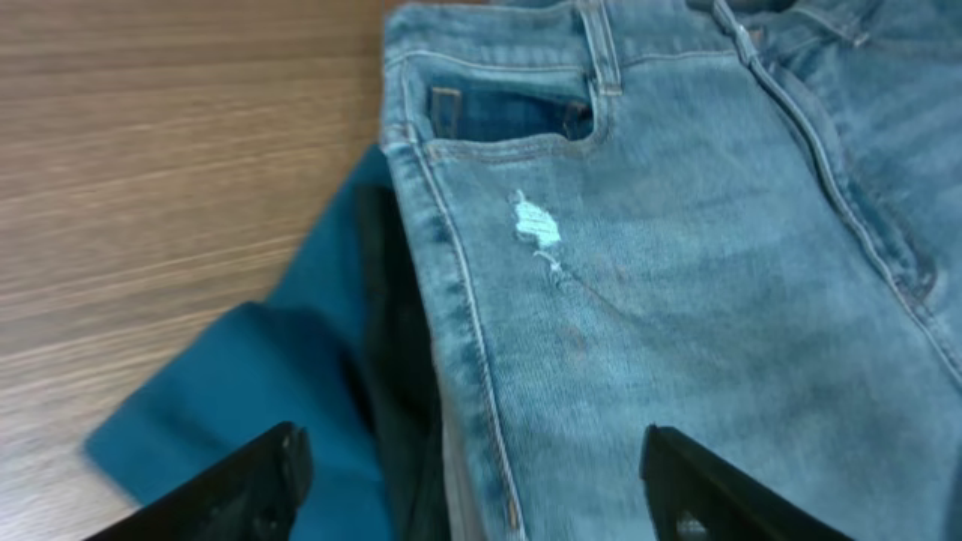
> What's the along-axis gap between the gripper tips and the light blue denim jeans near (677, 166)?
Close to 147 mm.
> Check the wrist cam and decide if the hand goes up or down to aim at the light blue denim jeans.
Go up.
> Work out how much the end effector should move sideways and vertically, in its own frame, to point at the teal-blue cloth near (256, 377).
Shift 76 mm left and 33 mm down.
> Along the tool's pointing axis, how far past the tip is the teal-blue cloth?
Close to 65 mm.
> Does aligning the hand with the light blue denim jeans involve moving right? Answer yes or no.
yes
